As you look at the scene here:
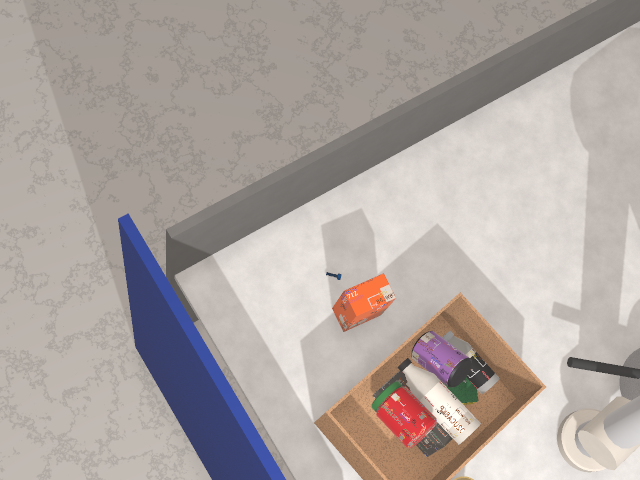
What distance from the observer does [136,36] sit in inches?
121.52

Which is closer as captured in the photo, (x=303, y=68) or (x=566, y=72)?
(x=566, y=72)

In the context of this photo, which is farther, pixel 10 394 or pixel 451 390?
pixel 10 394

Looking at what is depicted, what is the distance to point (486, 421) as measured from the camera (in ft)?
7.367

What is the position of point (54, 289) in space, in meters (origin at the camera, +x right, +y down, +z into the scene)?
(-0.727, 0.136, 2.832)

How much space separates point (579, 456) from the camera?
2220mm

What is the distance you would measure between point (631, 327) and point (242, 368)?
0.893m

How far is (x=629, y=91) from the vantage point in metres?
2.542

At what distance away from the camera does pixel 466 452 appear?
2138 mm

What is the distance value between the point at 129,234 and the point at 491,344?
2.765ft

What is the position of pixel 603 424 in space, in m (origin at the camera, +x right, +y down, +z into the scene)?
(0.571, 0.371, 2.082)

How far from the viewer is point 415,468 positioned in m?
2.194

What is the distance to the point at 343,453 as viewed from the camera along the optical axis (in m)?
2.157

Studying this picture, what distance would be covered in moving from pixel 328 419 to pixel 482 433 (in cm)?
36.3

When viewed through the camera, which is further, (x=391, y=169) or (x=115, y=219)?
(x=115, y=219)

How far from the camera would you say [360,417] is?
86.96 inches

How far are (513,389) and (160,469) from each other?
1.012 metres
